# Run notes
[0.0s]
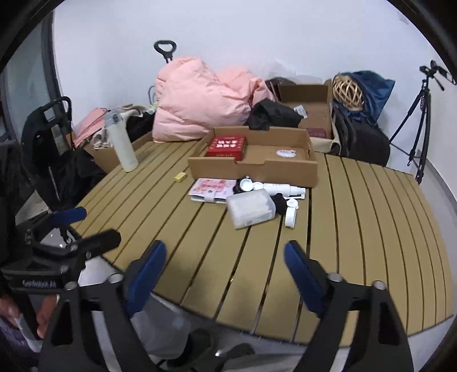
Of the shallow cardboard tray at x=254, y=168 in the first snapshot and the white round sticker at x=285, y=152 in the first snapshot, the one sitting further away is the white round sticker.
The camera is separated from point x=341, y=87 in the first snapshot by 60.2 cm.
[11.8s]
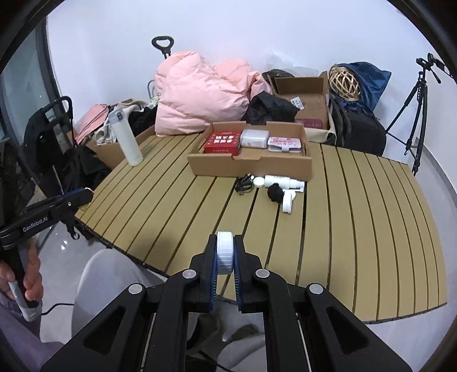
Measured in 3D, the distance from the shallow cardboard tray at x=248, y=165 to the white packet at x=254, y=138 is 14.1 cm.
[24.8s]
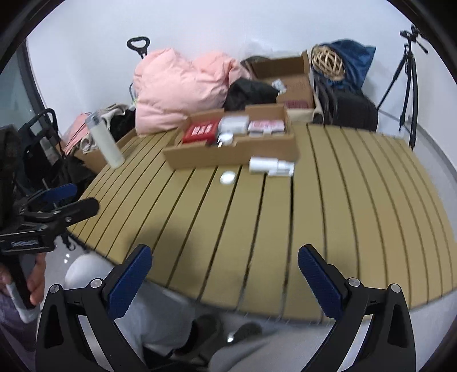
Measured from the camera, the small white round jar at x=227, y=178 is 36.9 cm away.
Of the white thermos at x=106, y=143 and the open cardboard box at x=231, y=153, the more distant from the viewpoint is the white thermos.
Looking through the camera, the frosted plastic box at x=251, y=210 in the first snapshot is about 31.1 cm away.
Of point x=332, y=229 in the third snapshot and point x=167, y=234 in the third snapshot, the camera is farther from point x=167, y=234 in the third snapshot.
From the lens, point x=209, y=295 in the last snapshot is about 22.0 cm away.
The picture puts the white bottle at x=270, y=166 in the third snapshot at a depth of 34.4 cm.
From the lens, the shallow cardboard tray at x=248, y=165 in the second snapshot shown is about 40.8 cm away.
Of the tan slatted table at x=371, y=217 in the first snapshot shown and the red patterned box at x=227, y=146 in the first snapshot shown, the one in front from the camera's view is the tan slatted table.
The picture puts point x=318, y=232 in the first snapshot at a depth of 28.8 cm.
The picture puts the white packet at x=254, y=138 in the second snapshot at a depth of 50.2 cm.
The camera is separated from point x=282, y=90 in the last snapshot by 57.2 cm.
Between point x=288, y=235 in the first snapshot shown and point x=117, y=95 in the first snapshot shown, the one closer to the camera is point x=288, y=235 in the first snapshot shown.
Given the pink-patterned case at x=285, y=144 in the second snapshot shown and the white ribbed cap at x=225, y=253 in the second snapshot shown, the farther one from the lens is the pink-patterned case.
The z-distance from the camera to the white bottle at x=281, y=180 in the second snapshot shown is 38.0 cm.
